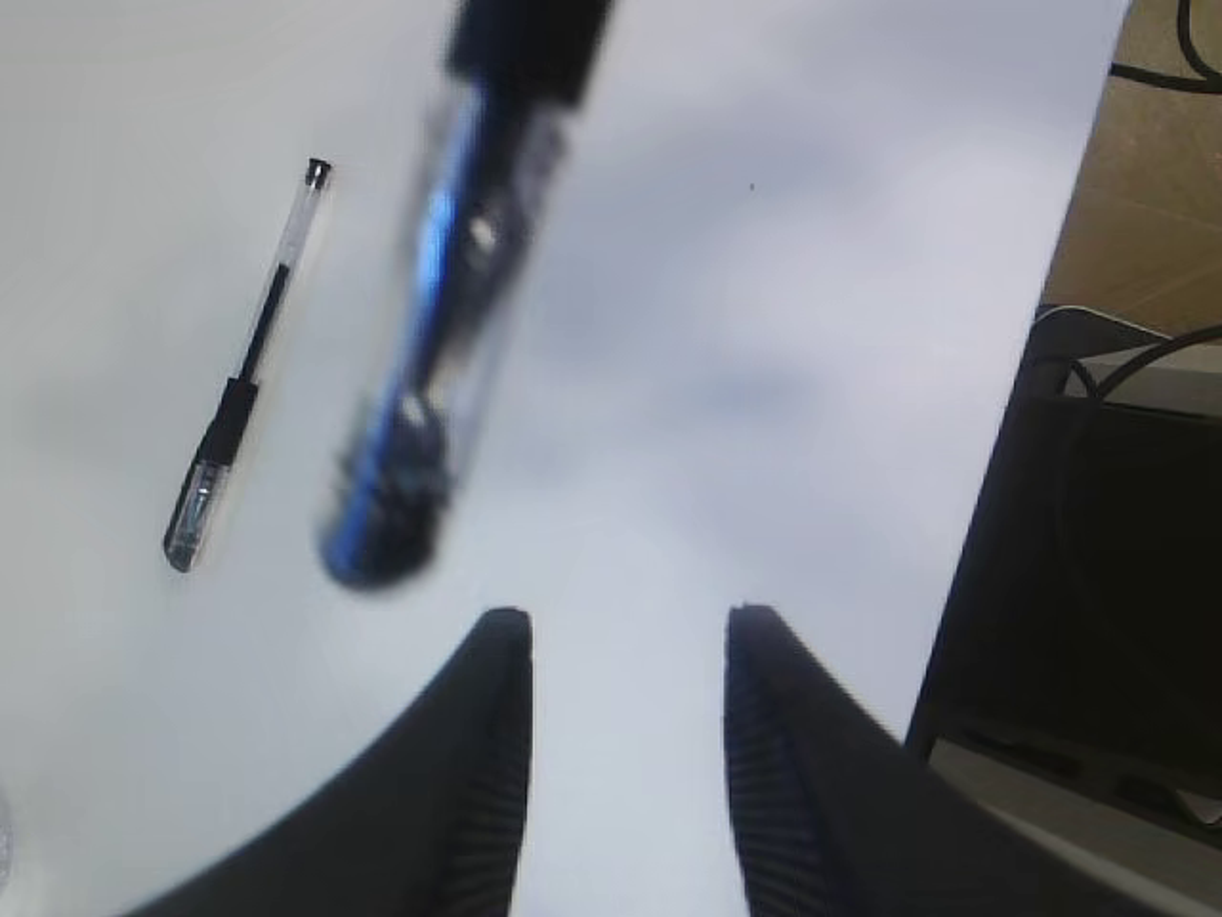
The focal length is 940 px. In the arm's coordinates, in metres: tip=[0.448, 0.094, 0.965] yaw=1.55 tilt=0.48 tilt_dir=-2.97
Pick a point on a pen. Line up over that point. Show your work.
Pen: at (222, 438)
Where the gripper would land: (678, 583)
Offset right in the picture ~ -0.156 m
Offset up in the picture ~ 0.048 m
Picture right, in the arm's axes = (cos(yaw), sin(yaw)) = (cos(1.55), sin(1.55)) = (0.021, 1.000)
Picture up, in the arm's axes = (-sin(yaw), cos(yaw)) = (-1.000, 0.021)
Move = offset right * picture right + offset up * picture up = -0.156 * (0.021, 1.000) + 0.048 * (-1.000, 0.021) = (-0.051, -0.155) m
Target = tip + move = (0.448, 0.094) + (-0.051, -0.155) = (0.397, -0.061) m
Distance to move = sqrt((-0.051)**2 + (-0.155)**2) = 0.163 m
Lined up already (within 0.02 m)? 0.163 >= 0.02, so no
